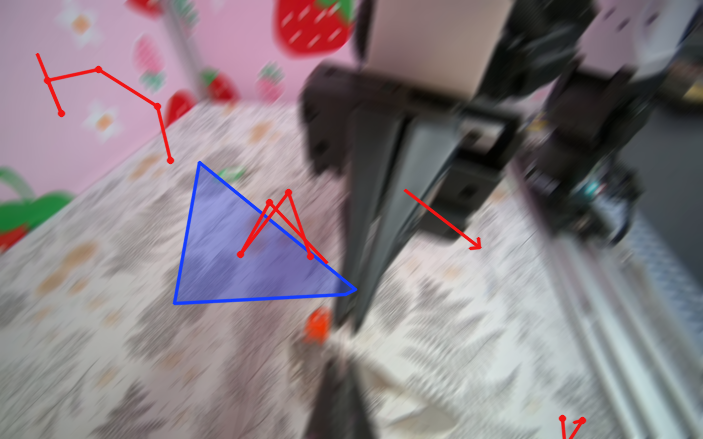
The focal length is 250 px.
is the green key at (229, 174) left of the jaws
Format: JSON {"value": true}
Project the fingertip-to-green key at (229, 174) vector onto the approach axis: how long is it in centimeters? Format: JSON {"value_cm": 36.9}
